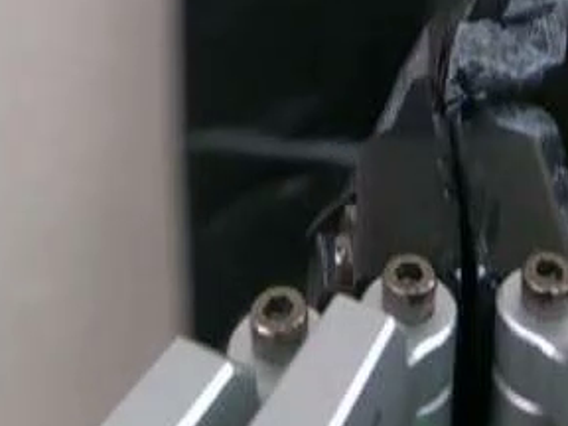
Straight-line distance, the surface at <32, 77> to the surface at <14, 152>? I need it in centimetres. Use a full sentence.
The surface at <32, 77> and the surface at <14, 152> sit about 3.4 cm from each other.
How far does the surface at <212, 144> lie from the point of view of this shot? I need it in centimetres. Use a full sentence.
In camera coordinates, the surface at <212, 144> has a depth of 34.1 cm.
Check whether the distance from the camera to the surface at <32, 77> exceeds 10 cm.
yes
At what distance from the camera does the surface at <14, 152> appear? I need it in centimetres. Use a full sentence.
From the lens, the surface at <14, 152> is about 36.9 cm away.
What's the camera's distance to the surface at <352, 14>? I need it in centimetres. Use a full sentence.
The distance from the camera to the surface at <352, 14> is 33.1 cm.
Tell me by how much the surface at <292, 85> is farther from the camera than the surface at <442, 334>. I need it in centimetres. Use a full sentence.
The distance from the camera to the surface at <292, 85> minus the distance to the surface at <442, 334> comes out to 25.0 cm.
